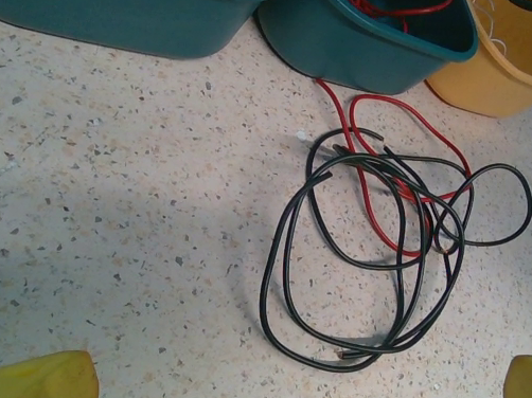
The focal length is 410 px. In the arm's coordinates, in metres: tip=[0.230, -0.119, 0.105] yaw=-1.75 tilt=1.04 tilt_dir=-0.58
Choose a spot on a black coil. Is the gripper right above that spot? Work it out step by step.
Black coil: at (400, 251)
Where the gripper would land: (167, 394)
Offset right in the image ≈ 0.130 m
Offset up in the image ≈ 0.088 m
Image right, in the arm's axes = (cos(yaw), sin(yaw)) = (cos(-1.75), sin(-1.75)) = (-0.178, -0.984)
Image up, in the arm's axes = (-sin(yaw), cos(yaw)) = (0.984, -0.178)
Move = offset right · image right + offset up · image up = 0.130 · (-0.178, -0.984) + 0.088 · (0.984, -0.178) = (0.063, -0.144) m
New position = tip + move = (0.230, -0.119) + (0.063, -0.144) = (0.293, -0.263) m
Distance to move = √(0.063² + (-0.144)²) = 0.157 m
Lined up (within 0.02 m)? 0.157 ≥ 0.02, so no
